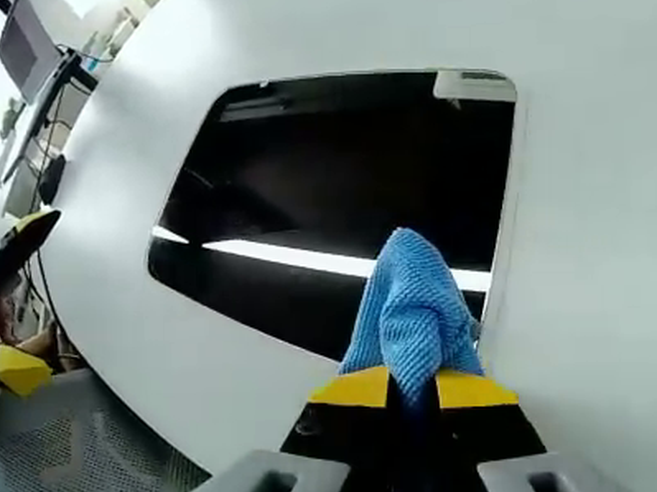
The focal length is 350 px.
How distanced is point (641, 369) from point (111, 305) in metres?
0.35

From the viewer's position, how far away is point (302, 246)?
0.563 ft

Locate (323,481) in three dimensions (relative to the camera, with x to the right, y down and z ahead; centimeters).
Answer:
(-0.3, 4.6, 5.6)

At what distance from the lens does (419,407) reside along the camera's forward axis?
0.09m

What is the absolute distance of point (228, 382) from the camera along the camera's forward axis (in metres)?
0.17

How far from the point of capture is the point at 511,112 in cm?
14.1

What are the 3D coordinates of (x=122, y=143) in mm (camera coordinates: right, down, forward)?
(-248, -110, 344)

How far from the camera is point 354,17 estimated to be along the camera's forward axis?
227mm

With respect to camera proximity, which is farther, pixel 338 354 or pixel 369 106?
pixel 369 106

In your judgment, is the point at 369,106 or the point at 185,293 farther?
the point at 185,293

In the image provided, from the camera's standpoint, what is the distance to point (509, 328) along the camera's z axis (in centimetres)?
11.9

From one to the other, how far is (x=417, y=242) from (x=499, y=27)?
157mm

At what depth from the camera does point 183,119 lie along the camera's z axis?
285 mm

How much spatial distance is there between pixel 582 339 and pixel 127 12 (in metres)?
4.66

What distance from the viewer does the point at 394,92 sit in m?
0.18

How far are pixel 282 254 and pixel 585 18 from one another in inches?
9.27

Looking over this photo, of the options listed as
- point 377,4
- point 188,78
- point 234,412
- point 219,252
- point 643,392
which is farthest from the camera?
point 188,78

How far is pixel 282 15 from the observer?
0.28 metres

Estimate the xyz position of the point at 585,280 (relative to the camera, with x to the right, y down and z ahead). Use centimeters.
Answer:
(10.0, 1.6, 10.9)

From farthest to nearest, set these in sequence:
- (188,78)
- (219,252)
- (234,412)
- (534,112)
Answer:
(188,78) → (219,252) → (234,412) → (534,112)

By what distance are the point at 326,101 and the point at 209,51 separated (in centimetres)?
21.6

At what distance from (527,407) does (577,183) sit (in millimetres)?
98
